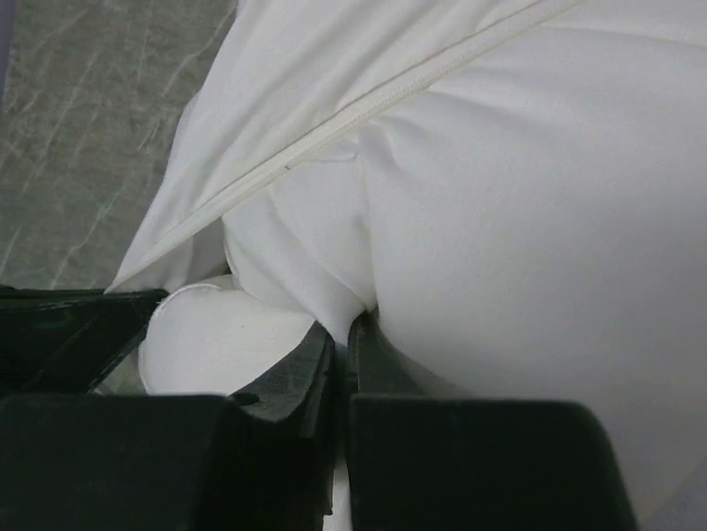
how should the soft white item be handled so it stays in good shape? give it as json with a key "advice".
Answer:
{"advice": "grip it gently with clean jaws and avoid yanking, so the fabric doesn't tear or get dirty"}
In this picture, how far from the camera is point (50, 131)? Round it.
Answer:
The camera depth at point (50, 131) is 44cm.
Is the distance from the camera to point (95, 268) greater than the distance to the spot at (365, 111)? Yes or no?
Answer:
Yes.
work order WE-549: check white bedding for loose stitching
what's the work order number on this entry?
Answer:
it's WE-549
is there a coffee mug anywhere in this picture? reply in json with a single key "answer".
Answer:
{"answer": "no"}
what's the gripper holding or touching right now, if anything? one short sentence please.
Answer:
it's pinching a fold of soft white fabric between its dark jaws.
Estimate how far from the lens the plump white pillow at (530, 221) is. Round it.
Answer:
From where the picture was taken, the plump white pillow at (530, 221) is about 12cm away.
